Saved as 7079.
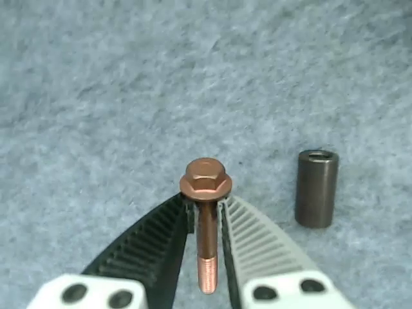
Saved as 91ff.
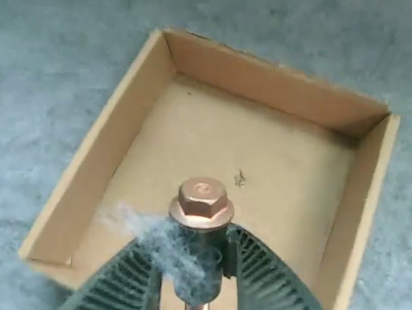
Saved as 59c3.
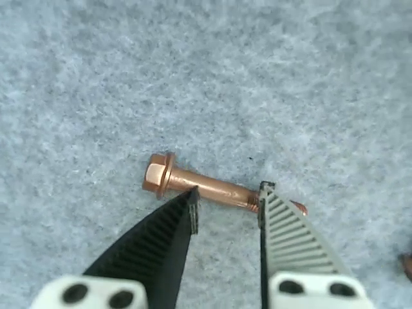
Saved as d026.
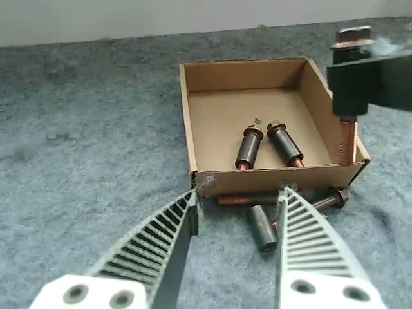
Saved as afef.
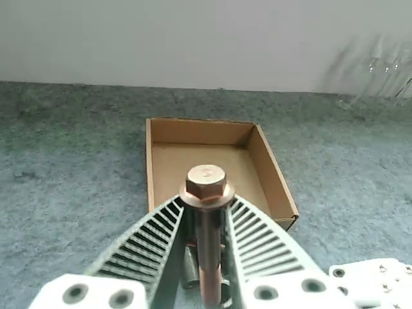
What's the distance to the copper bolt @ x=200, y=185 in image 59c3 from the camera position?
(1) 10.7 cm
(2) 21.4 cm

(1) 10.7 cm

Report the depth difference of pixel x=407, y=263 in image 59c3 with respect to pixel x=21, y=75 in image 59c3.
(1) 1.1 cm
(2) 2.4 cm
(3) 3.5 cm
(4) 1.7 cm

(3) 3.5 cm

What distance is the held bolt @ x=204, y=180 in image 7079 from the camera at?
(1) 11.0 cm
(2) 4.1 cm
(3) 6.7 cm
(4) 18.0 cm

(1) 11.0 cm

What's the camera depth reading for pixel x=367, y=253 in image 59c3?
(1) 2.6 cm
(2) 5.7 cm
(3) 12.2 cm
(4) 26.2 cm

(3) 12.2 cm

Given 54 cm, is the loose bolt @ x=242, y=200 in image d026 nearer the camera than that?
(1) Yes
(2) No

(1) Yes

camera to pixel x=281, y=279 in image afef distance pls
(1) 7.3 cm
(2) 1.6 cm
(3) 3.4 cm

(1) 7.3 cm

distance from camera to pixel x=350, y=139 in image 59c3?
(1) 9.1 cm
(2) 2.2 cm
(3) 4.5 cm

(1) 9.1 cm

